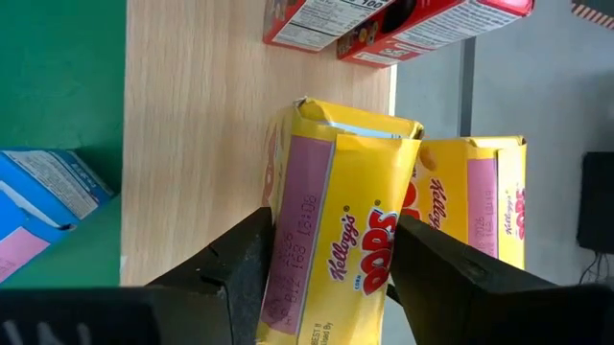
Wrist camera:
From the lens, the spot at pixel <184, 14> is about 199 millimetres away.
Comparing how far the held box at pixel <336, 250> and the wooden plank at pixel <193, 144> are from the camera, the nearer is the held box.
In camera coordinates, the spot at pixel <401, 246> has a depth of 90 millimetres.
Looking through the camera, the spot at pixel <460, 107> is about 1466 millimetres away.
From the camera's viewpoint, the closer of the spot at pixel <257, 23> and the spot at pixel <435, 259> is the spot at pixel <435, 259>.
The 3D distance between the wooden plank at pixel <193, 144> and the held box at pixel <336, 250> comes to 151 millimetres.
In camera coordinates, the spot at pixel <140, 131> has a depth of 193 millimetres.
